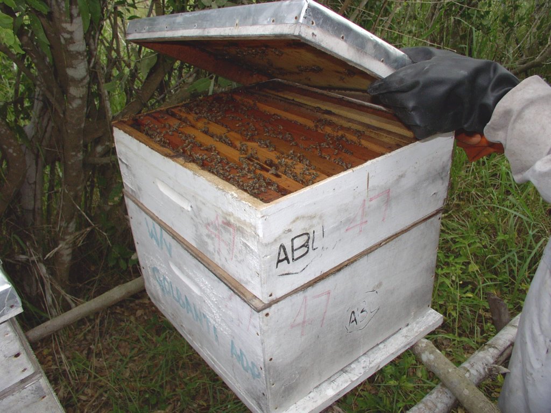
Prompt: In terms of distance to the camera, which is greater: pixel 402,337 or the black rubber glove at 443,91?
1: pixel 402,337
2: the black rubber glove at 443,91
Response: 1: pixel 402,337

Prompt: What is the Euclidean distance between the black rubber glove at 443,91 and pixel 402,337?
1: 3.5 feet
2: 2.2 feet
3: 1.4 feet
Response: 2: 2.2 feet

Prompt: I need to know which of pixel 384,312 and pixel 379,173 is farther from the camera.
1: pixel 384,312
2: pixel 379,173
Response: 1: pixel 384,312

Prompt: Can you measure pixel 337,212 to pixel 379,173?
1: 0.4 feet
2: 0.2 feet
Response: 1: 0.4 feet

